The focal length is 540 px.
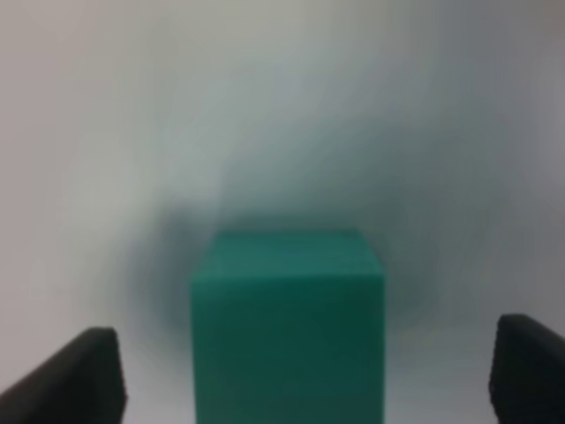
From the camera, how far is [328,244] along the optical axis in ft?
0.443

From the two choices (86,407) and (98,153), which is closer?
(86,407)

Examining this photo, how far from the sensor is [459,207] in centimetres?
14.4

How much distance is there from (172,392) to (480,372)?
86 mm

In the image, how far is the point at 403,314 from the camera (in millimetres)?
148

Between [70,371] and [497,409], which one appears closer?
[70,371]

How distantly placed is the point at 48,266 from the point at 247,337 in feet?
0.219

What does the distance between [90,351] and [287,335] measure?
0.038 meters

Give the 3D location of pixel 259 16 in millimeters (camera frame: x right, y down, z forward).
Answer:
(-6, -49, 136)

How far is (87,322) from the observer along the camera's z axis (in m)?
0.147

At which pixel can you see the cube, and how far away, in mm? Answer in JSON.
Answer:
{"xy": [288, 327], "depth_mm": 109}

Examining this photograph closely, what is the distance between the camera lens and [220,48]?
0.448 feet

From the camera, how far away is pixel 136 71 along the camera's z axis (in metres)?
0.137

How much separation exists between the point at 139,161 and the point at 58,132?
0.070ft

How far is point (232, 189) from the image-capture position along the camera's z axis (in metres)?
0.142

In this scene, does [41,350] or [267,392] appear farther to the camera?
[41,350]

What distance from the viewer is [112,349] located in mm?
113

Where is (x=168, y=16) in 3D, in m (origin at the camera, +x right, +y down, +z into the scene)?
(-0.029, -0.049, 0.135)
